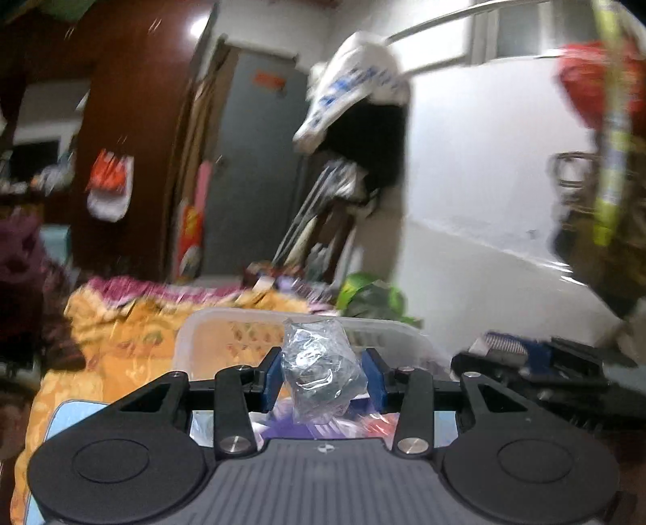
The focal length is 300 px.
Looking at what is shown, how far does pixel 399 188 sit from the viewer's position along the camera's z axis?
48.58 inches

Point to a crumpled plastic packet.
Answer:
[319,372]

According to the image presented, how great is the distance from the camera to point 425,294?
1065 millimetres

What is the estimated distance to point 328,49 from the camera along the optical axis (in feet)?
6.837

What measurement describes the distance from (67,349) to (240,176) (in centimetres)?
206.6

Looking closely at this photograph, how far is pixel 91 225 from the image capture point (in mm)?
1698

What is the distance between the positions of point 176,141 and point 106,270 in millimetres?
1094

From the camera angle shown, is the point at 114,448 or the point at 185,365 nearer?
the point at 114,448

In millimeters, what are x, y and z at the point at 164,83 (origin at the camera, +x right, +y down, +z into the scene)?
(-1099, -1419, 1527)

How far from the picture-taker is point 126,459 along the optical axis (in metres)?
0.047

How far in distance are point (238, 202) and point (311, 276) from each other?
1.207 meters

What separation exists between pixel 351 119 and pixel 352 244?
679 mm

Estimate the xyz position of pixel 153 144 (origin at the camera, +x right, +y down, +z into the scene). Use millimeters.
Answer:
(-1181, -994, 1688)

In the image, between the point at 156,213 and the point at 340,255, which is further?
the point at 156,213

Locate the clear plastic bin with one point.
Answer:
(226, 323)

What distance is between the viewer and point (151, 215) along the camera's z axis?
1.871m

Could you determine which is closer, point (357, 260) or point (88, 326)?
point (88, 326)

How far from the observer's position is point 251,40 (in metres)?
1.961

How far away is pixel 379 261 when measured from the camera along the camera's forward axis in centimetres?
134.6
